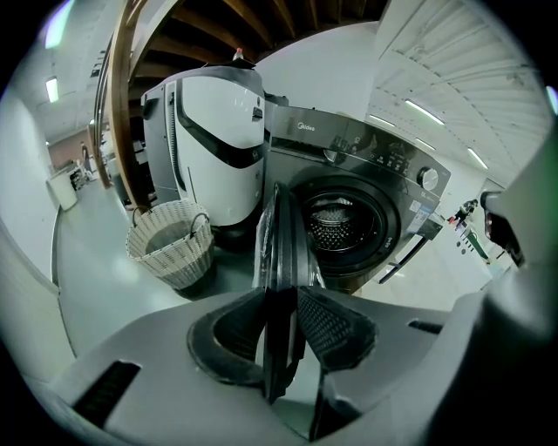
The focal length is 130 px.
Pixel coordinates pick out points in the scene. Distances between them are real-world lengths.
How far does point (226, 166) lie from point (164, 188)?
460 millimetres

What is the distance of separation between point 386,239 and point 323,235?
303 mm

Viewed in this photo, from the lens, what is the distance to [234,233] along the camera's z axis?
804 millimetres

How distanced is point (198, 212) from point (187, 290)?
1.401ft

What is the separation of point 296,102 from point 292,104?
4.7 centimetres

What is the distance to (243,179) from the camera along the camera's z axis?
2.226ft

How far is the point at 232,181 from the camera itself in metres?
0.63

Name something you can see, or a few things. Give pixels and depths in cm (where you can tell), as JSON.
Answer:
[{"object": "door", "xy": [282, 228]}, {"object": "washing machine", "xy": [384, 187], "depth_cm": 31.6}]

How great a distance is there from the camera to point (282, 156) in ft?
1.22

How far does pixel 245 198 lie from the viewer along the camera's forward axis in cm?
76.1

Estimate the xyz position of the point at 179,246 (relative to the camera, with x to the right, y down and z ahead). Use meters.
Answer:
(-0.378, 0.091, 0.423)

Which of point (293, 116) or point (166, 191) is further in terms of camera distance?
point (166, 191)

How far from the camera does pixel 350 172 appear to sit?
328 mm

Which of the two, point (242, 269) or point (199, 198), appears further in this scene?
point (242, 269)

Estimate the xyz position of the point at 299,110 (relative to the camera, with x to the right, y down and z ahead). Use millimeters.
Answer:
(53, -299, 283)

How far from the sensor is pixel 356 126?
0.26m

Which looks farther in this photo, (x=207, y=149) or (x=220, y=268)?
(x=220, y=268)

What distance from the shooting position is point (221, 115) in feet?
1.44
